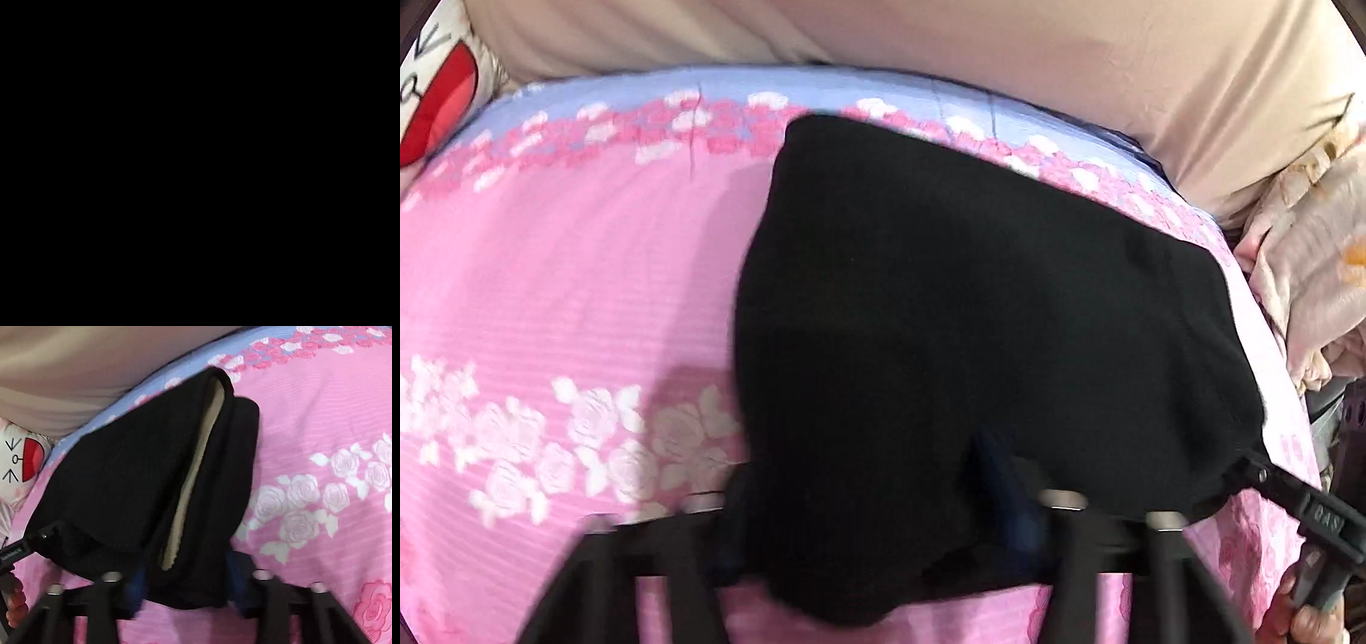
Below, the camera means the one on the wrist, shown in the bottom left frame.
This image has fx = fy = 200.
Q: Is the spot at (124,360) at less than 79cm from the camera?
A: yes
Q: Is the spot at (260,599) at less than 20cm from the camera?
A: yes
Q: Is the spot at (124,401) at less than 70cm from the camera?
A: yes
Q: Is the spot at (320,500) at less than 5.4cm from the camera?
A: no
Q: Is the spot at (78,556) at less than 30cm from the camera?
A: yes
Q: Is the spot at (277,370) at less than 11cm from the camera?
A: no
